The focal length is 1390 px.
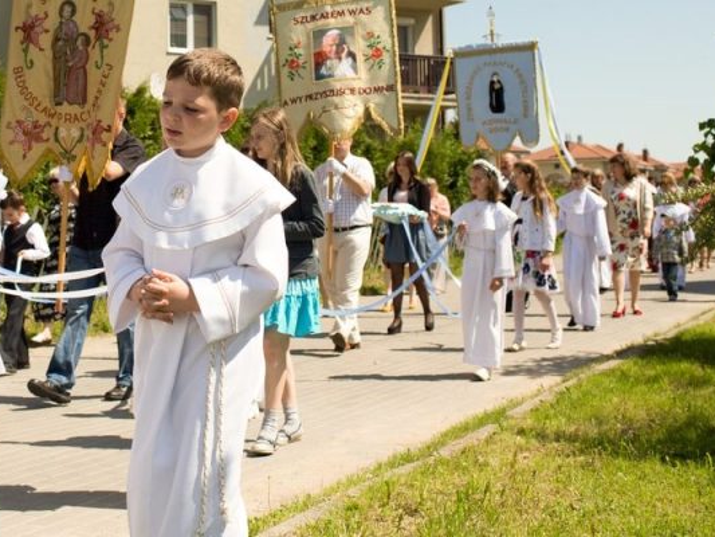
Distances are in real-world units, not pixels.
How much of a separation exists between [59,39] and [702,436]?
5.58 metres

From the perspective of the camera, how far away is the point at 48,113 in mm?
10586

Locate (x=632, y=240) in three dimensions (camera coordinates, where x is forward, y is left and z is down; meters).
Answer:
(17.29, -3.38, -0.34)

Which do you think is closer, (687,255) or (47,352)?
(687,255)

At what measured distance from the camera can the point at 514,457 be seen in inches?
277

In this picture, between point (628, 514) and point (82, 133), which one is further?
point (82, 133)

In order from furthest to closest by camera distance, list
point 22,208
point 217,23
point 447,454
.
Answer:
point 217,23 > point 22,208 > point 447,454

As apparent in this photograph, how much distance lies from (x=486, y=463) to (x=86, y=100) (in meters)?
4.82

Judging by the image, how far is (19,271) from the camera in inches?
497

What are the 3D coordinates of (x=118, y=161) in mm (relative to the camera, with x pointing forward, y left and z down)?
(9590, 1653, -739)

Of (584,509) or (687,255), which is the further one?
(687,255)

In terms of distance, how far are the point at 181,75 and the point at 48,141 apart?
6.43 metres

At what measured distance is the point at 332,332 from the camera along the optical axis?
44.4ft

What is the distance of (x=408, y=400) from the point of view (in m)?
10.2

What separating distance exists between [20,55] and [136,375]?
680 cm

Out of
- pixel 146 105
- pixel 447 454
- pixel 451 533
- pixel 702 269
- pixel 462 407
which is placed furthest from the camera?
pixel 702 269

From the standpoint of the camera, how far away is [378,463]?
24.3 feet

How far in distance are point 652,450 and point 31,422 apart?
4039 millimetres

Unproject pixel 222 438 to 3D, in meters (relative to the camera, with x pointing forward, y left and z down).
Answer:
(4.33, 0.42, 0.53)

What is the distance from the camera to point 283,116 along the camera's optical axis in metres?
7.79

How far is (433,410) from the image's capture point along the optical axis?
31.8ft

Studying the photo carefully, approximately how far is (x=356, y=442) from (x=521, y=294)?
5.75 m

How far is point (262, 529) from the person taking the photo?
5665 mm
